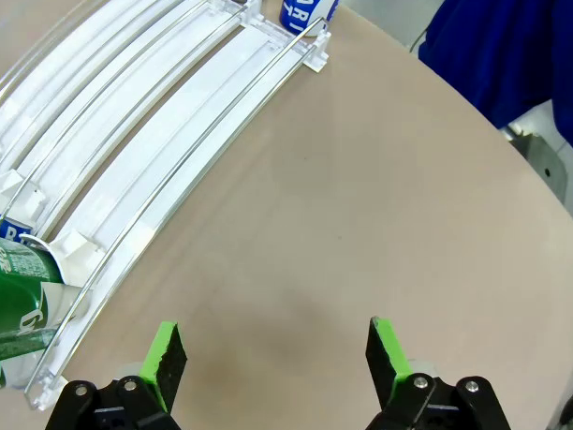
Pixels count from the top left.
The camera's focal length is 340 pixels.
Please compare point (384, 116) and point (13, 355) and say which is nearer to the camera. Point (13, 355) is nearer the lens.
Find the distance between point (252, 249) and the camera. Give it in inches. It's roughly 10 in from the lens.
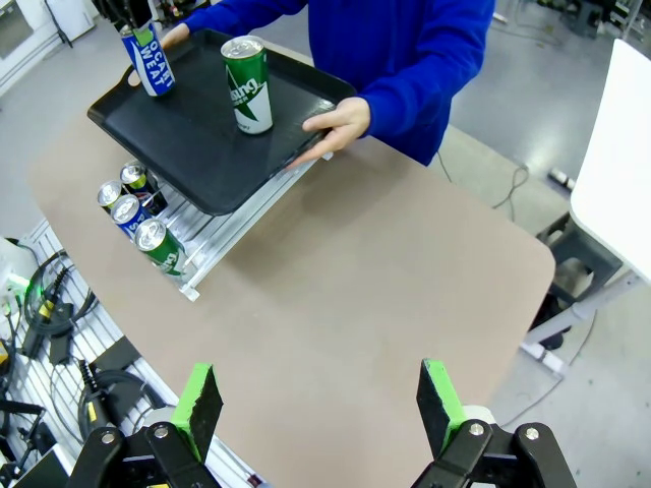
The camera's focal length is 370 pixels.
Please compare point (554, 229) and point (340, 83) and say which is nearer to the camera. Point (340, 83) is nearer the lens.
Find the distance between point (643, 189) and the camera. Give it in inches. It's roughly 26 in from the lens.
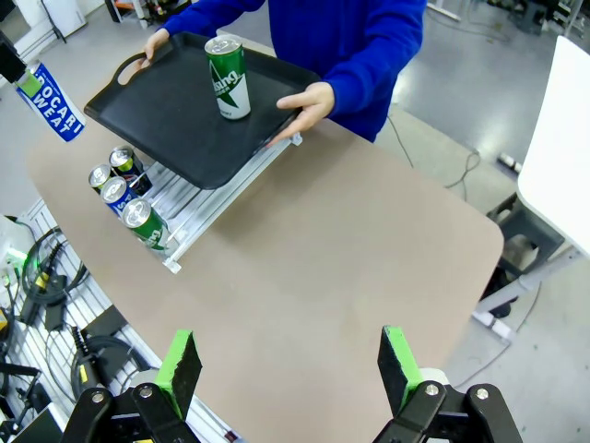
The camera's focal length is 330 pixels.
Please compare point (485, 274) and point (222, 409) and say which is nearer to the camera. Point (222, 409) is nearer the lens.
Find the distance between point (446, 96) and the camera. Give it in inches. It's roughly 80 in from the lens.
